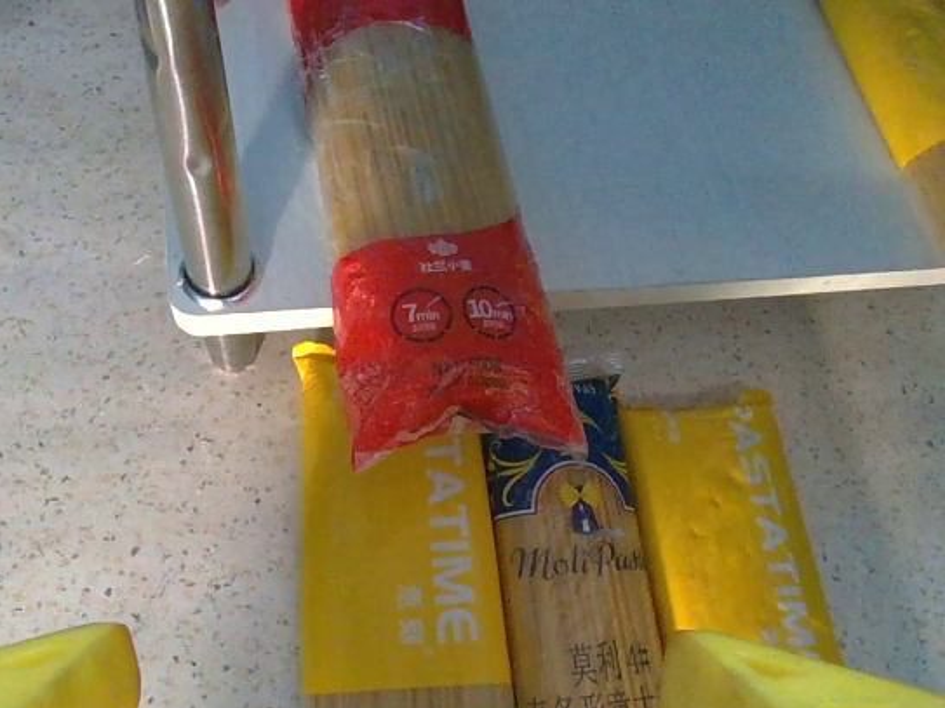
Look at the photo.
If the photo were rotated a quarter turn counterclockwise, would the yellow pack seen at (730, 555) end up nearer the top or bottom?
Top.

Turned upside down by a half turn, would the image show the yellow pack in its right half?
No.

